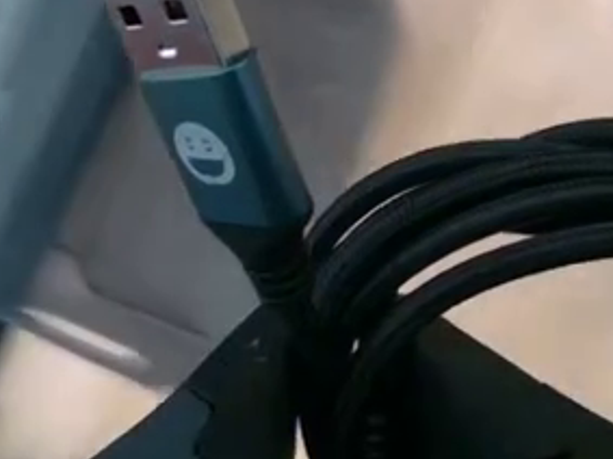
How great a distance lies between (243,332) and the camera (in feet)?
0.295

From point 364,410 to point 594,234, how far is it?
0.123 feet

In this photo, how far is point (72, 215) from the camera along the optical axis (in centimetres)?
34.5

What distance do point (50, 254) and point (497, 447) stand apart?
1.028 feet

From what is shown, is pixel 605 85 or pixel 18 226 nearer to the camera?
pixel 605 85

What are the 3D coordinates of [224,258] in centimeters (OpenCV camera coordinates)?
(-3.7, 1.3, 31.7)

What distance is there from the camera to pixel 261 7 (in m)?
0.333

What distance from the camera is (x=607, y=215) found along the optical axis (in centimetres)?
9.4

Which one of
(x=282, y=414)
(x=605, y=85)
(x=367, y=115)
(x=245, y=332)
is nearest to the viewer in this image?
(x=282, y=414)

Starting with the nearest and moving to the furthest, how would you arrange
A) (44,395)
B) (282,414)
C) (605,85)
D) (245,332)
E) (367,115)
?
(282,414)
(245,332)
(605,85)
(367,115)
(44,395)

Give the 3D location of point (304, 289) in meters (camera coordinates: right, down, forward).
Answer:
(0.000, 0.008, 0.094)

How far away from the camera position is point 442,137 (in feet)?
0.980

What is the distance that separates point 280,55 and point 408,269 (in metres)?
0.250

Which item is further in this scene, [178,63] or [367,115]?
[367,115]

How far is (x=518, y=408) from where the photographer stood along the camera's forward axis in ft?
0.229

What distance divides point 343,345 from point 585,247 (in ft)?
0.111

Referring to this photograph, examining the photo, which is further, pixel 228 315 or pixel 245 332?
pixel 228 315

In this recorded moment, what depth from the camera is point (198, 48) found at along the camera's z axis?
77 millimetres

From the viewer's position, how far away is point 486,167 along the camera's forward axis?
0.096m

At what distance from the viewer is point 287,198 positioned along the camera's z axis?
85mm

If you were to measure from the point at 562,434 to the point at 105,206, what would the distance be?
30.3 centimetres

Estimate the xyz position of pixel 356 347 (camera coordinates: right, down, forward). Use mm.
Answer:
(7, 16, 96)
